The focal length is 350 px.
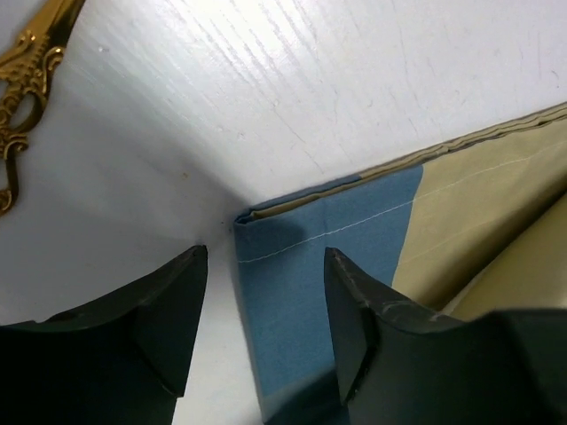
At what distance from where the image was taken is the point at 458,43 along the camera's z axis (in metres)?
0.15

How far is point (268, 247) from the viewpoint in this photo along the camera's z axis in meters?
0.16

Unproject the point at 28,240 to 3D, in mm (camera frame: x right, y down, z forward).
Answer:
(-87, 9, 115)

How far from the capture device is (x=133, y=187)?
0.400 feet

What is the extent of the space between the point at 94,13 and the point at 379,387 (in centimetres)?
11.5

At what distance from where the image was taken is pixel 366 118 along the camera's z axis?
5.91 inches

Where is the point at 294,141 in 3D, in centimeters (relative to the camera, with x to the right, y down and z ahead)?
(0.4, -2.9, 14.1)

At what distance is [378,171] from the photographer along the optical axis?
0.558ft

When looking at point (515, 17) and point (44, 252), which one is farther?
point (515, 17)

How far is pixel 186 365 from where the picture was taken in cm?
12.0

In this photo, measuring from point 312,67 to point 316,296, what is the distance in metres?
0.13

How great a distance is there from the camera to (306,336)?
220 millimetres

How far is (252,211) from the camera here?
0.15m

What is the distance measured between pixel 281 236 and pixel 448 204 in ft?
0.38

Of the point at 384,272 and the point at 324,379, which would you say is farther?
the point at 324,379

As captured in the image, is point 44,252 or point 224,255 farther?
point 224,255

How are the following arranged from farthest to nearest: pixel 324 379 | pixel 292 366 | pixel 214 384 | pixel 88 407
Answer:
pixel 324 379, pixel 292 366, pixel 214 384, pixel 88 407

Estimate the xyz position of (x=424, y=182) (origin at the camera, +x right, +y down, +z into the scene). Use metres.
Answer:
(0.077, -0.016, 0.190)

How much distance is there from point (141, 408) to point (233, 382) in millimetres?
150

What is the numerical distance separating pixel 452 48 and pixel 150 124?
0.423 feet

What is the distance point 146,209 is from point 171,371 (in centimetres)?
5.8

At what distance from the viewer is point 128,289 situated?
9.4 centimetres

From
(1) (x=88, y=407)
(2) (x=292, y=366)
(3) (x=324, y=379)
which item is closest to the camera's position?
(1) (x=88, y=407)
